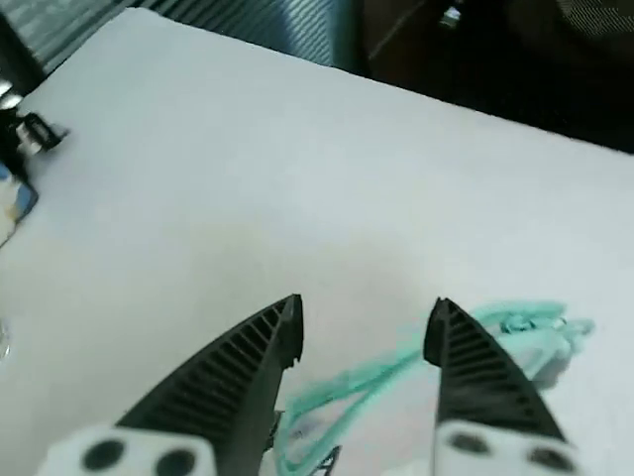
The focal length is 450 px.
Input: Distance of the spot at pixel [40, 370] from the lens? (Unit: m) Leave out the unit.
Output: 0.392
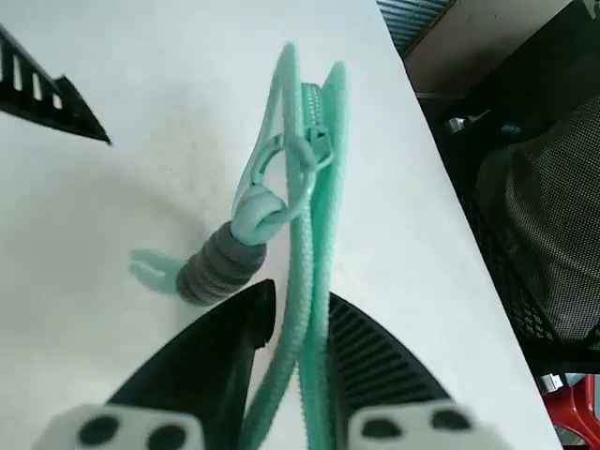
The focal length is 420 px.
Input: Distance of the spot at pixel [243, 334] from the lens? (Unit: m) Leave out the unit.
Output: 0.111
